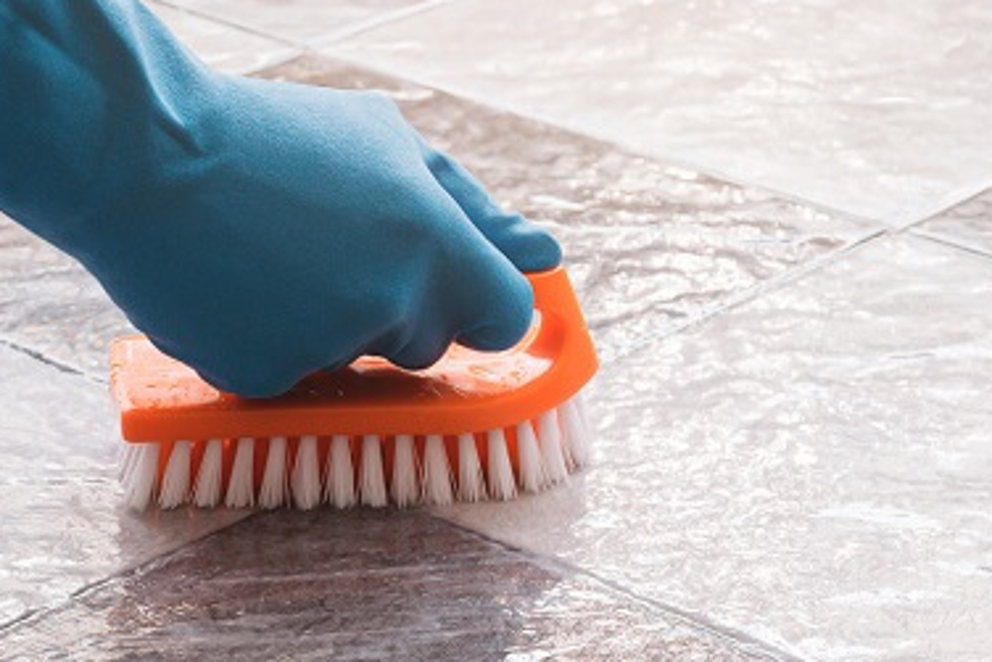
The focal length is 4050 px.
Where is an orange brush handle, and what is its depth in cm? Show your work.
Position in the image: (368, 386)
Opposite edges: (125, 412), (594, 365)
Size in pixels = sqrt((594 - 125)**2 + (412 - 365)**2) = 471 px
True size ~ 14.8 cm
Depth = focal length * true size / size in pixels = 4050 * 14.8 / 471 = 127.3 cm
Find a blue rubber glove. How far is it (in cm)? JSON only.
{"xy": [149, 146], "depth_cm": 123.6}
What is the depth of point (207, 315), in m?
1.242
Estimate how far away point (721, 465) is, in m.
1.297
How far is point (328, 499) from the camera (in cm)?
128.0
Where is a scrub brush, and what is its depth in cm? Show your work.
Position in the image: (362, 423)
Opposite edges: (125, 454), (579, 402)
Size in pixels = sqrt((579 - 125)**2 + (454 - 402)**2) = 457 px
True size ~ 14.4 cm
Depth = focal length * true size / size in pixels = 4050 * 14.4 / 457 = 127.6 cm
